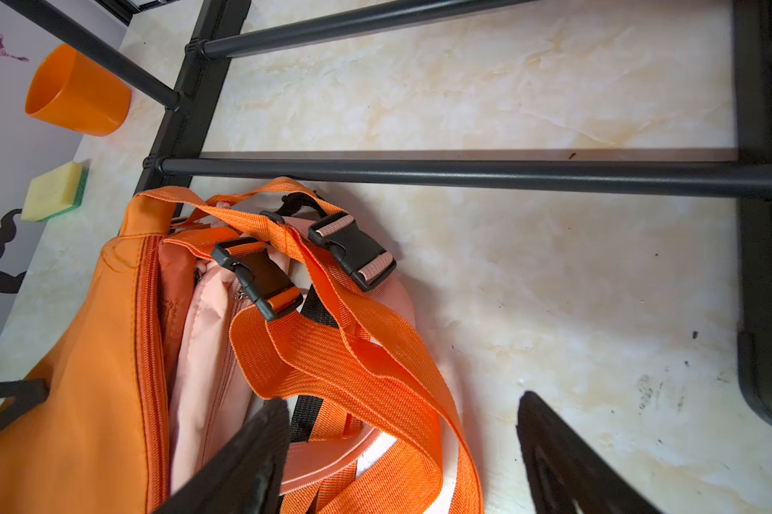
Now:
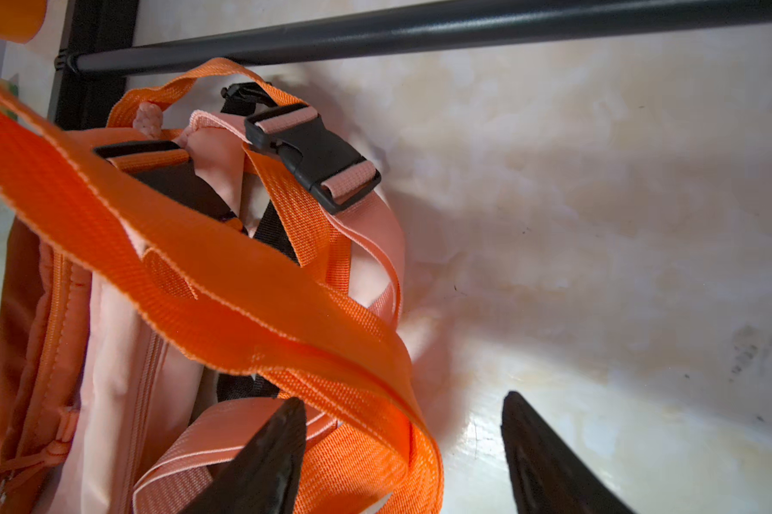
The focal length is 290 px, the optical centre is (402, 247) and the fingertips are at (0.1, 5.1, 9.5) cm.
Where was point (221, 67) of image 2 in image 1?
[288, 186]
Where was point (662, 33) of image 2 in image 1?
[580, 192]
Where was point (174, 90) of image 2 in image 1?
[246, 196]
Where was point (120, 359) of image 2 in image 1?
[202, 398]
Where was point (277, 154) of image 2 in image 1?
[328, 249]
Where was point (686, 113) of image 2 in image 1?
[596, 235]
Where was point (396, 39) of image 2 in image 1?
[412, 176]
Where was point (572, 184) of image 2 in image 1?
[530, 275]
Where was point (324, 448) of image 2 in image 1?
[359, 485]
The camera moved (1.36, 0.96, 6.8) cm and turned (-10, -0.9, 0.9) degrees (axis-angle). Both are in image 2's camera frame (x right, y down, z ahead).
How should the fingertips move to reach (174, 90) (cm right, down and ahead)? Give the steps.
Same point in image 1: (246, 196)
Lens distortion: small
With the camera's turn undone = (246, 196) rotated by (10, 0.9, -0.9) degrees = (243, 145)
Shift in x = 243 − 174 = 69 px
Pixels from centre = 243 − 402 = -159 px
Depth = (focal length × move right − pixels from centre × move ahead) ÷ shift = (290 × 1.36 − (-159) × 6.8) ÷ 69 = (394.4 − (-1081.2)) ÷ 69 = 1475.6 ÷ 69 = 21.4 cm
Right of the camera ≈ -16.9 cm
Down from the camera ≈ -10.9 cm
From the fingertips = (right, down, depth) − fingertips = (-16.9, -10.9, 21.4) − (0.1, 5.1, 9.5) = (-17.0, -16.0, 11.9) cm
Between the fingers? no
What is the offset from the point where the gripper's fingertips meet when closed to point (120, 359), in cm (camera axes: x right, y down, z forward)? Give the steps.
Same point in image 1: (202, 398)
Lens distortion: small
With the camera's turn undone = (202, 398) rotated by (10, 0.9, -0.9) degrees = (224, 340)
Shift in x = 224 − 120 = 104 px
Pixels from centre = 224 − 402 = -178 px
Depth = (focal length × move right − pixels from centre × move ahead) ÷ shift = (290 × 1.36 − (-178) × 6.8) ÷ 104 = (394.4 − (-1210.4)) ÷ 104 = 1604.8 ÷ 104 = 15.4 cm
Right of the camera ≈ -15.0 cm
Down from the camera ≈ 5.6 cm
From the fingertips = (right, down, depth) − fingertips = (-15.0, 5.6, 15.4) − (0.1, 5.1, 9.5) = (-15.1, 0.5, 5.9) cm
Between the fingers? no
